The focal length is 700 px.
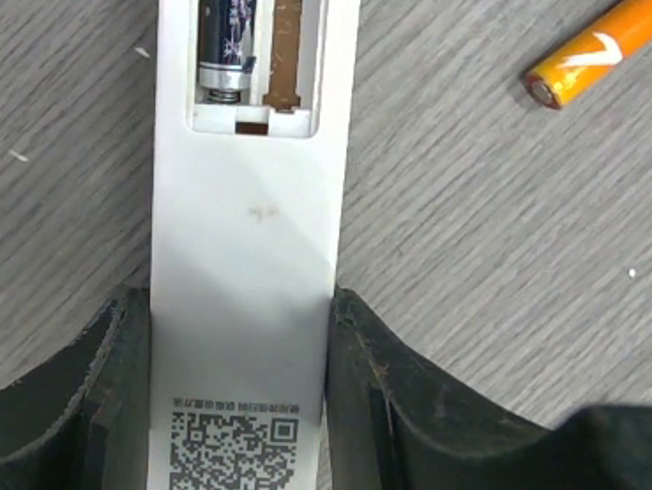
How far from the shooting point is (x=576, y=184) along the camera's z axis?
165mm

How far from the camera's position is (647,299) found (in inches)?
6.83

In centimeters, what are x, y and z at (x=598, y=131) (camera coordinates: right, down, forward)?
(6.1, -2.6, 16.3)

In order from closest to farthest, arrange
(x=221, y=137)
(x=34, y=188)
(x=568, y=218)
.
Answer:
(x=221, y=137) → (x=34, y=188) → (x=568, y=218)

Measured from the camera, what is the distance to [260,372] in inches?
5.23

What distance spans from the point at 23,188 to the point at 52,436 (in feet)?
0.292

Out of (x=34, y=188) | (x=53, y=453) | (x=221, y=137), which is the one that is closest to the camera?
(x=53, y=453)

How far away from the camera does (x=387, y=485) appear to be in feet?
0.255

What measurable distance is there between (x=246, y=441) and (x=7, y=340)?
0.059 metres

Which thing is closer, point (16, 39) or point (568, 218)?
point (16, 39)

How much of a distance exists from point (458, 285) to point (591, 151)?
0.043m

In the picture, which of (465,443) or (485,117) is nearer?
(465,443)

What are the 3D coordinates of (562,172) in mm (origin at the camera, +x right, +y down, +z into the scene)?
(54, -17, 163)

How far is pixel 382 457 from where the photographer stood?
81 mm

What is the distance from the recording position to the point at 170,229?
125 millimetres

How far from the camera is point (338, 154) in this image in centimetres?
12.5

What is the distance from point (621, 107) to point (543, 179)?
0.078ft

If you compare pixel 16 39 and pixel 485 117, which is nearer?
pixel 16 39

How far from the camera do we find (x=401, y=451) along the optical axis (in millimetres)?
73

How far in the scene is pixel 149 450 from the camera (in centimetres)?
13.3

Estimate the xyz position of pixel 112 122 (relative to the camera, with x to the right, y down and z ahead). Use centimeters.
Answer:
(-4.6, -2.6, 14.4)

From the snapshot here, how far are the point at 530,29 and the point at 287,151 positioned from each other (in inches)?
2.67

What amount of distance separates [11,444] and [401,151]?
0.357 ft
